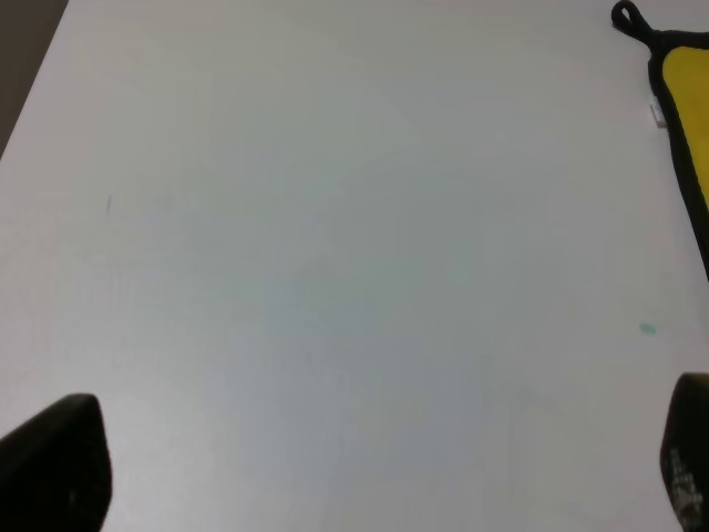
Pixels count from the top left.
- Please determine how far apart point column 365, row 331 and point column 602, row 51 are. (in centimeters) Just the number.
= 30.7
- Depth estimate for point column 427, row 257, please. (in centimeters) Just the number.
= 42.5
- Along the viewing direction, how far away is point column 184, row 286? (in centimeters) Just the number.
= 41.1
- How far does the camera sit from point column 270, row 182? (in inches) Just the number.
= 17.9
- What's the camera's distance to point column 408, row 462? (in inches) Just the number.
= 14.0
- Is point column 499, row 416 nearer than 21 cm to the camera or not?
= No
